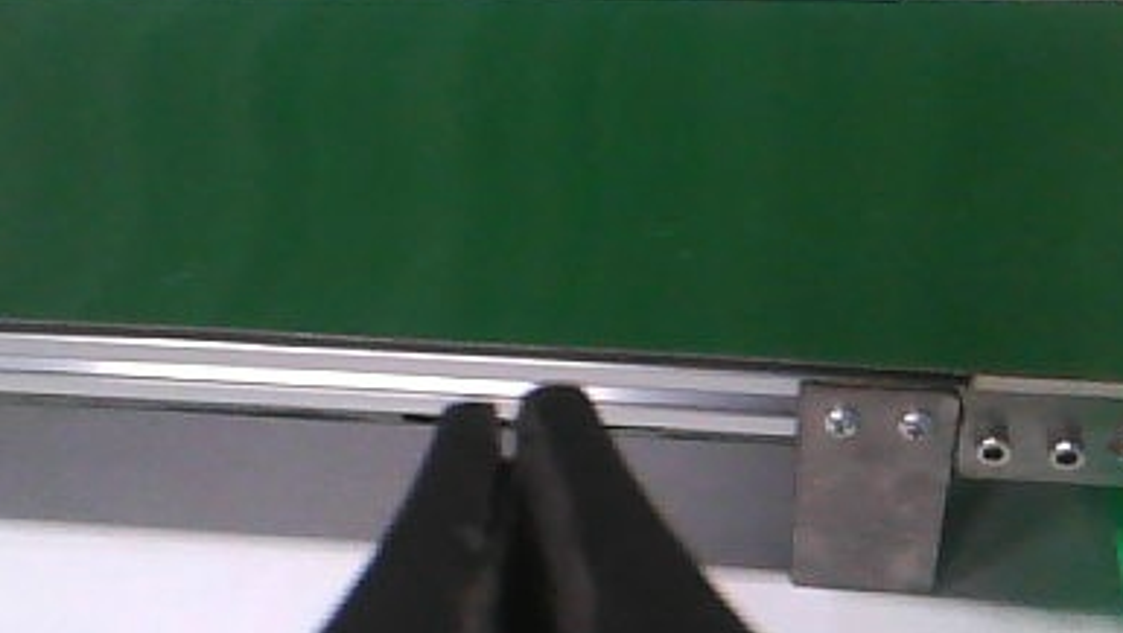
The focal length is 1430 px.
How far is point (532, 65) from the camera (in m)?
0.41
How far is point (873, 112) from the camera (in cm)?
38.6
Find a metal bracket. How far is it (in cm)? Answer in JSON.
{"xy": [876, 444], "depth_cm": 32.0}
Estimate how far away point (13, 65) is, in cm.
42.6
